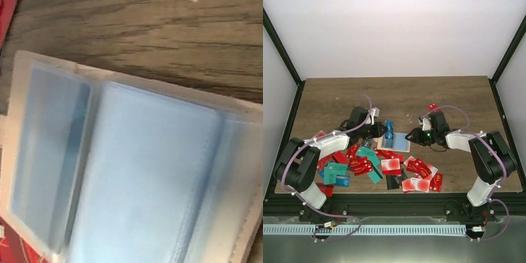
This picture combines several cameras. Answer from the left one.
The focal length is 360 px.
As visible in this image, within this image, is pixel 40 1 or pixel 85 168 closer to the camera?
pixel 85 168

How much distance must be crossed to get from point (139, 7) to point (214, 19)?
0.038 m

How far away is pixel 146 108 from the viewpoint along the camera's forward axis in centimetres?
13.8

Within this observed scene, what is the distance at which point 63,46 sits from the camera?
0.193 meters

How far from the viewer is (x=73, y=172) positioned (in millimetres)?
165

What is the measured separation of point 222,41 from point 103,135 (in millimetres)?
59

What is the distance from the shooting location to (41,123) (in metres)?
0.186

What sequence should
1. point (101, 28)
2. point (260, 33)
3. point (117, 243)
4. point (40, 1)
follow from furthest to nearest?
point (40, 1) → point (101, 28) → point (117, 243) → point (260, 33)

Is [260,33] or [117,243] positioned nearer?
[260,33]

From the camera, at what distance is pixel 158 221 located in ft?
0.433

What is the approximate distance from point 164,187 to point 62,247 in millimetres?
70

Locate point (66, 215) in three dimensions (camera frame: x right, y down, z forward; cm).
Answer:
(-3.1, 4.0, 16.8)

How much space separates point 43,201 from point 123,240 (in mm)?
59

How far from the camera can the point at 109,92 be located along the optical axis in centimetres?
15.1

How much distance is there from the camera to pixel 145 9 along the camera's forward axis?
15.5 centimetres

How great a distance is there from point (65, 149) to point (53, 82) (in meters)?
0.035

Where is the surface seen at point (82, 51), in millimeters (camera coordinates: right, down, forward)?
(-24, -40, 182)

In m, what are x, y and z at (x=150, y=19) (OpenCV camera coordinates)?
(0.007, -0.046, 0.153)

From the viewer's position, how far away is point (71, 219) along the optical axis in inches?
6.51

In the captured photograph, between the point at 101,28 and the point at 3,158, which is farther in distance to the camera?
the point at 3,158

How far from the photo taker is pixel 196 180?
0.398 ft

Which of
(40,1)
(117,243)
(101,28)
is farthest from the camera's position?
(40,1)

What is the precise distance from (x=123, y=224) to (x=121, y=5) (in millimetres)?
95
